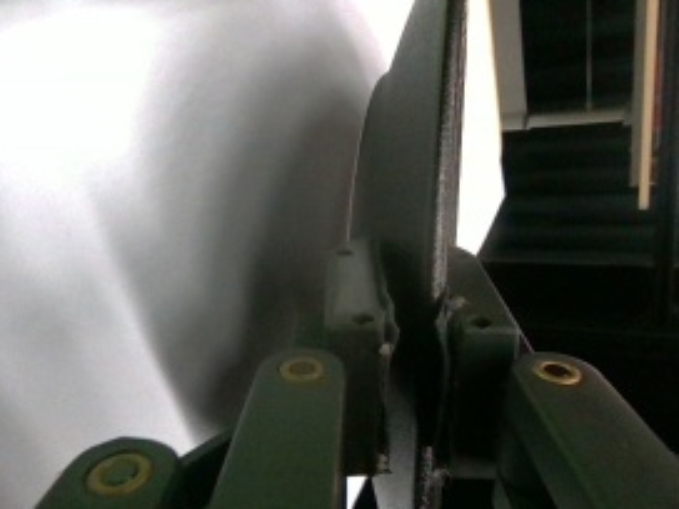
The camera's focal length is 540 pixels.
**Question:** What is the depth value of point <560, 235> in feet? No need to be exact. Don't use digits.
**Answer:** six feet

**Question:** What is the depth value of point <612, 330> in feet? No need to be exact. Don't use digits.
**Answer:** four feet

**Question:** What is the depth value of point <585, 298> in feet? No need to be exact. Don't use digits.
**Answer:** four feet

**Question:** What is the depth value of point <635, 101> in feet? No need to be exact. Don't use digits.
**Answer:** four feet

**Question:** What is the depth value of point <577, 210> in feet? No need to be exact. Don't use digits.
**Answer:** six feet

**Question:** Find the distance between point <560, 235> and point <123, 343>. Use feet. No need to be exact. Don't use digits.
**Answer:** six feet

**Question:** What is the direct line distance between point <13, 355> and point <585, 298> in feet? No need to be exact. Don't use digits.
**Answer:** five feet

